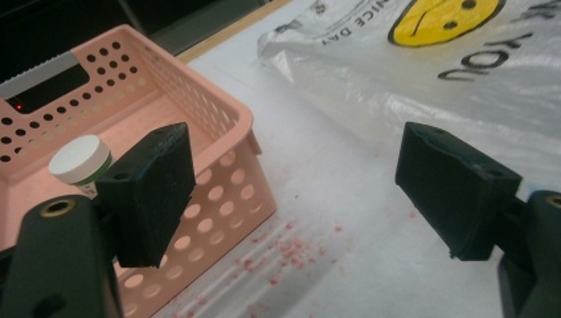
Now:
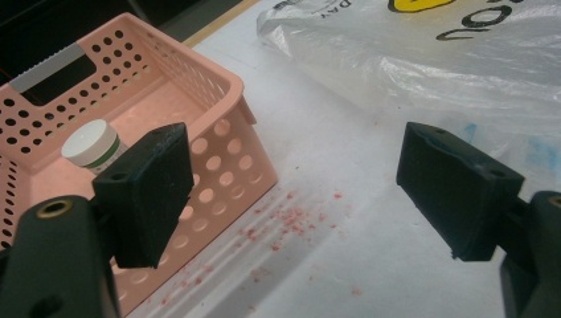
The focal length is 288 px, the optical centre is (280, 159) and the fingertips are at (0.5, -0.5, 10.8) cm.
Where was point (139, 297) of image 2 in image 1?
out of view
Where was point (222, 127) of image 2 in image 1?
[228, 158]
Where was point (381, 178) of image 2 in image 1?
[382, 213]
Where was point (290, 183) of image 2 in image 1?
[289, 212]
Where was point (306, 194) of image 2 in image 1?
[305, 225]
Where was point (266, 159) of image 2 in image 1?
[267, 188]
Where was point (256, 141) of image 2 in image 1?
[259, 170]
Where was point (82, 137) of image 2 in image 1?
[73, 152]
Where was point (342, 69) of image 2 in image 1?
[347, 101]
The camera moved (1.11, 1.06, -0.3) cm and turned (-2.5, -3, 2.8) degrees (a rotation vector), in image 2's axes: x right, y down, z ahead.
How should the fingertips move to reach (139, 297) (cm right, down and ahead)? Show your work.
Match in image 1: out of view, so can't triangulate
Depth ≈ 17.4 cm
Right of the camera = (x - centre x) · depth / focal length = (139 - 280) · 17.4 / 288 = -8.5 cm
Down from the camera = (y - centre y) · depth / focal length = (297 - 159) · 17.4 / 288 = 8.3 cm
From the fingertips = (right, down, depth) - fingertips = (-8.5, 8.3, 17.4) - (0.5, -0.5, 10.8) = (-9.0, 8.8, 6.6) cm
Would closing now pinch that exact spot? no
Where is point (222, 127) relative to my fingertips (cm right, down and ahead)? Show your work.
Match in image 1: (228, 158)
Lens distortion: small
Without the rotation = (228, 158) rotated by (2.5, 3, -2.8) degrees = (243, 148)
Shift in x = 243 - 222 = 21 px
Pixels from centre = 243 - 280 = -37 px
Depth = (focal length · move right - pixels from centre · move ahead) / shift = (288 · 1.11 - (-37) · (-0.3)) / 21 = (319.68 - 11.1) / 21 = 308.58 / 21 = 14.7 cm
Right of the camera = (x - centre x) · depth / focal length = (222 - 280) · 14.7 / 288 = -3.0 cm
Down from the camera = (y - centre y) · depth / focal length = (127 - 159) · 14.7 / 288 = -1.6 cm
From the fingertips = (right, down, depth) - fingertips = (-3.0, -1.6, 14.7) - (0.5, -0.5, 10.8) = (-3.5, -1.1, 3.9) cm
Would closing now pinch that exact spot? no
